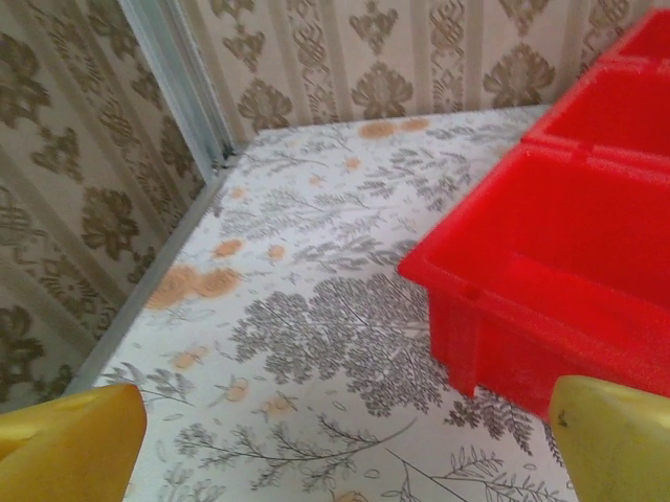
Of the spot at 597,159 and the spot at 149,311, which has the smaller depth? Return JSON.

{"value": "spot at 597,159"}

